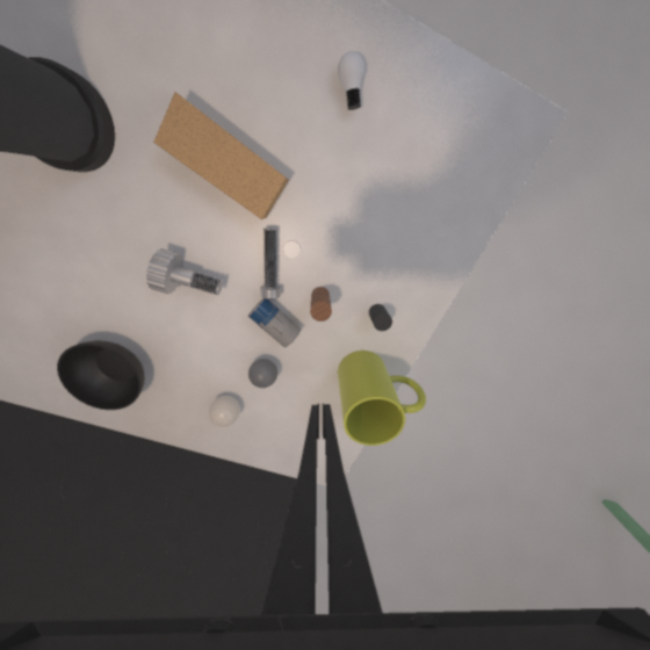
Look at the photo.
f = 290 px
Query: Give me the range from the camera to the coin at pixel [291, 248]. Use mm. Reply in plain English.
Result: Seen from the camera, the coin at pixel [291, 248] lies at a depth of 342 mm.
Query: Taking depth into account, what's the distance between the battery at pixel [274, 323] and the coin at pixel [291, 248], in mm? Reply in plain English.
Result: The vector from the battery at pixel [274, 323] to the coin at pixel [291, 248] has a length of 91 mm.
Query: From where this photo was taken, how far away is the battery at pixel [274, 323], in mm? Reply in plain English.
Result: The distance from the camera to the battery at pixel [274, 323] comes out to 347 mm.
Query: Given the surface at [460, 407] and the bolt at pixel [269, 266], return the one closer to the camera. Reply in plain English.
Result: Comparing the surface at [460, 407] and the bolt at pixel [269, 266], the smaller distance from the camera belongs to the bolt at pixel [269, 266].
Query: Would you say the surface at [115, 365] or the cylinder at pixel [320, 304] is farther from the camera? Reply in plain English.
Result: Of the surface at [115, 365] and the cylinder at pixel [320, 304], the camera is farther from the surface at [115, 365].
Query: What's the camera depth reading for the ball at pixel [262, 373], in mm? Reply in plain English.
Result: The range from the camera to the ball at pixel [262, 373] is 369 mm.
